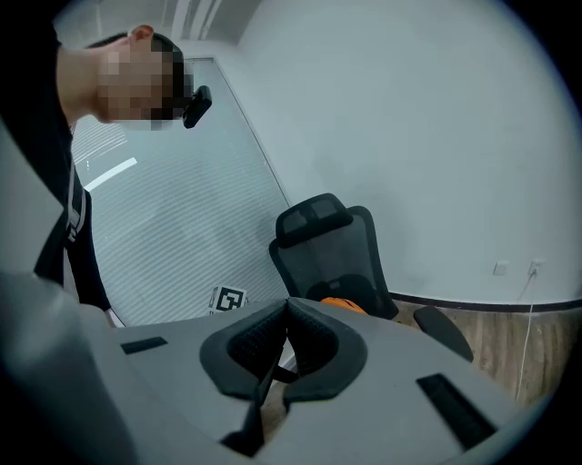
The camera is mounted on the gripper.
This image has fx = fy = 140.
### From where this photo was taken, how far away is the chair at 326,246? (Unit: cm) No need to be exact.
Close to 61 cm.

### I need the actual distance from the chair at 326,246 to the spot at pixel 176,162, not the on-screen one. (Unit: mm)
My estimate is 803 mm.

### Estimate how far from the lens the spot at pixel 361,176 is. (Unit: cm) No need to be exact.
About 61 cm.

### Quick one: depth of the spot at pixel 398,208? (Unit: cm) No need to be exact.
It's 56 cm away.

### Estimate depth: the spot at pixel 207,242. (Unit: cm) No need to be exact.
The camera is 56 cm from the spot at pixel 207,242.

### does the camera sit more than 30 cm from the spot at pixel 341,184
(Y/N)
Y

